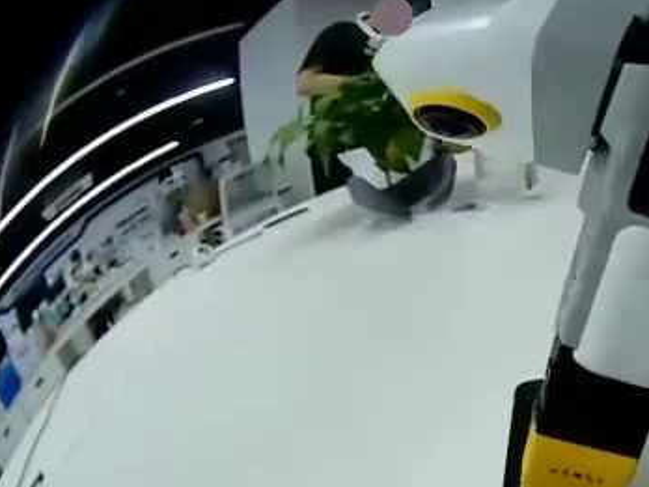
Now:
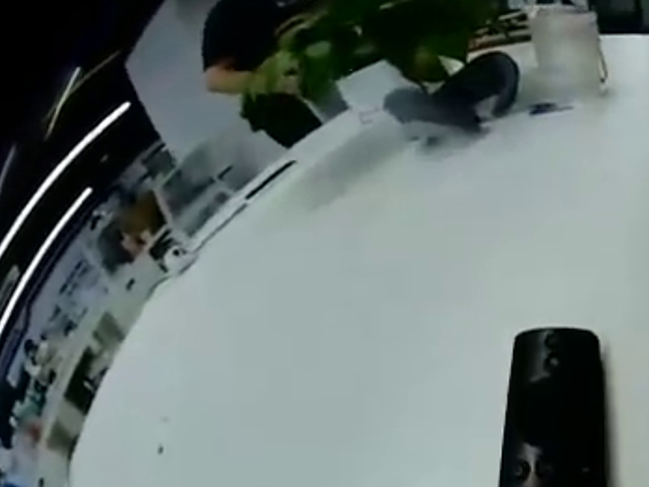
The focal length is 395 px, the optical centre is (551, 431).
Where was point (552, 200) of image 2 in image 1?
[388, 276]
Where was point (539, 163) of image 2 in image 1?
[411, 250]
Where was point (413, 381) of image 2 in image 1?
[244, 364]
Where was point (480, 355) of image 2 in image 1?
[274, 357]
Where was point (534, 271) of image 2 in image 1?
[333, 318]
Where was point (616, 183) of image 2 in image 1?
[436, 268]
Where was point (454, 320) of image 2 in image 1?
[280, 337]
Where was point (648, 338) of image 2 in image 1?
[346, 360]
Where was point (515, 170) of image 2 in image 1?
[393, 254]
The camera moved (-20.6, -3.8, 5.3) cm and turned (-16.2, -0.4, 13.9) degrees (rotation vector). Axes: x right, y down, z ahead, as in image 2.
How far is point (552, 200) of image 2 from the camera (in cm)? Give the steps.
Match in image 1: (388, 276)
Lens distortion: too large to triangulate
Depth by eye ≈ 24.6 cm
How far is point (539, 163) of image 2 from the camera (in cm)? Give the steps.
Match in image 1: (411, 250)
Lens distortion: too large to triangulate
Depth by eye ≈ 28.0 cm
